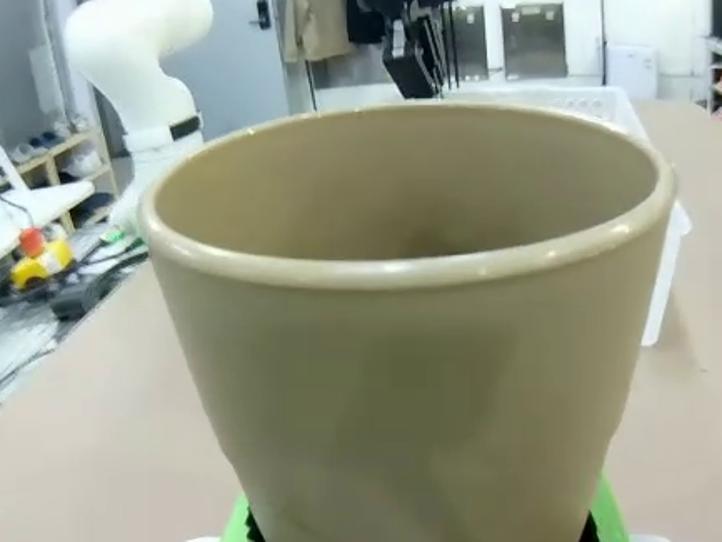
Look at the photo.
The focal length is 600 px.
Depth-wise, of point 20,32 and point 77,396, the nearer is point 77,396.
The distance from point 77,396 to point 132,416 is 5cm.
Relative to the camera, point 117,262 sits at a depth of 81cm.
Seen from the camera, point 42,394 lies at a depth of 35cm.
